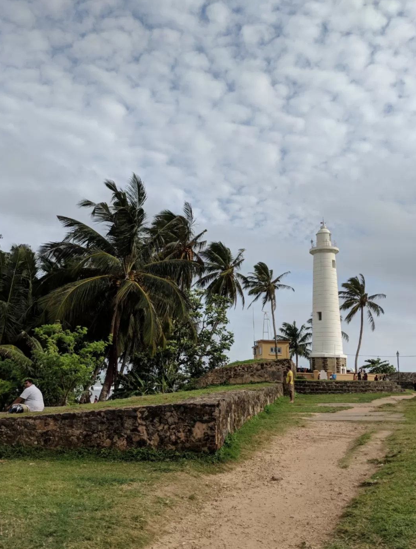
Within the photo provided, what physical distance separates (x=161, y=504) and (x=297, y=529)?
1329 mm

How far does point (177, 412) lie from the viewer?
691 centimetres

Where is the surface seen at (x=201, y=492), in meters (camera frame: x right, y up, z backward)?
(-0.07, -2.44, -5.60)

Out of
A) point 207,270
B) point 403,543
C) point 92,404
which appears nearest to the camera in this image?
point 403,543

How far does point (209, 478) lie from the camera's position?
6.18 meters

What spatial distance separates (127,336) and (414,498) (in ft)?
54.2

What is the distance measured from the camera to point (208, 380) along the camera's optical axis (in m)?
20.4

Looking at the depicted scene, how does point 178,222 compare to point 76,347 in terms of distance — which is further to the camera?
point 178,222

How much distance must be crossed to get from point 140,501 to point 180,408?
2107 mm

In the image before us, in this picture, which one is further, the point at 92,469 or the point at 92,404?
the point at 92,404

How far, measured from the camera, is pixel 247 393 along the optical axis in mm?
10194

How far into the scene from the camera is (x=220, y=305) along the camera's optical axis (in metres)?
24.8

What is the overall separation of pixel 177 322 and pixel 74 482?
55.9 ft

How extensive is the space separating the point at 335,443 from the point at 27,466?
16.9 feet

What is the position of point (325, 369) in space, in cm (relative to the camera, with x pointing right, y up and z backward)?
(820, -661, -3463)

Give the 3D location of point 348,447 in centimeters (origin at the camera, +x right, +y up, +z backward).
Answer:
(231, -284, -820)

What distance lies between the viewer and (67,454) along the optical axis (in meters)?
6.82

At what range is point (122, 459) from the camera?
6673 mm

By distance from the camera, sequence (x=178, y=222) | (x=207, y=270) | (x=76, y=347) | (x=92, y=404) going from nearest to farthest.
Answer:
1. (x=92, y=404)
2. (x=76, y=347)
3. (x=178, y=222)
4. (x=207, y=270)

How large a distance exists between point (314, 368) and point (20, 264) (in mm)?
21857

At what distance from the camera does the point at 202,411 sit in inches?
271

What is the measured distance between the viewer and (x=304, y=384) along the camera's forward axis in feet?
81.5

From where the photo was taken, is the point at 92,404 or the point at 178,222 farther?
the point at 178,222
